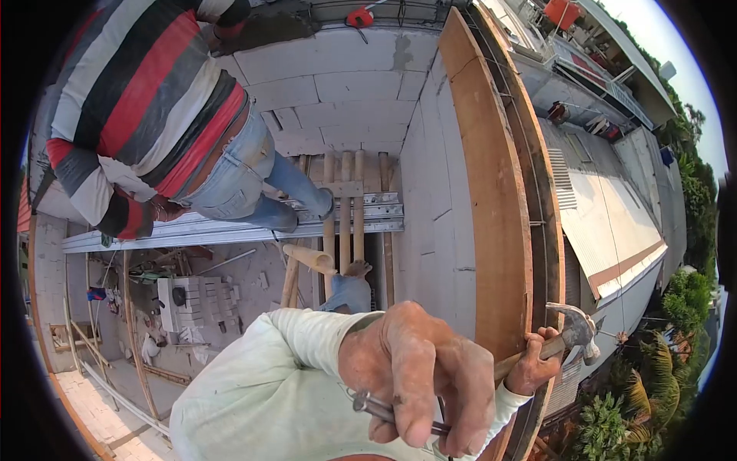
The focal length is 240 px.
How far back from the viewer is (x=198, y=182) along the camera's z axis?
454 millimetres

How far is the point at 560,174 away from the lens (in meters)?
3.86

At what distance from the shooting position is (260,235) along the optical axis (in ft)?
4.69

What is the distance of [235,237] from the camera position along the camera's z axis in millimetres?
1455

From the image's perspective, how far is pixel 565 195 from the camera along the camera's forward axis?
4.04 metres

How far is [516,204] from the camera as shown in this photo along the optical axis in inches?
13.74

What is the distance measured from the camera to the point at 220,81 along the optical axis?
0.38 meters

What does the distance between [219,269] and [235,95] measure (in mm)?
3225

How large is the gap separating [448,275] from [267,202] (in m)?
0.85

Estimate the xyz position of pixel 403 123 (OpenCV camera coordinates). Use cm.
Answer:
(14.7, -59.3, 119.8)

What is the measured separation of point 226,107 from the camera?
431 mm

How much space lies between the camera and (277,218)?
1149 millimetres

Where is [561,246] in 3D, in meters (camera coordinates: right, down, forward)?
(0.348, 0.030, 0.341)

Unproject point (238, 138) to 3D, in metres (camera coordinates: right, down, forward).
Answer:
(-0.360, -0.241, 0.503)

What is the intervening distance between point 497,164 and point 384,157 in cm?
125.0

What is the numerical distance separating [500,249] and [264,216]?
3.315ft

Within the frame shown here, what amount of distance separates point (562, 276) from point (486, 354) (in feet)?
1.25

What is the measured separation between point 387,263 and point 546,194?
1188mm
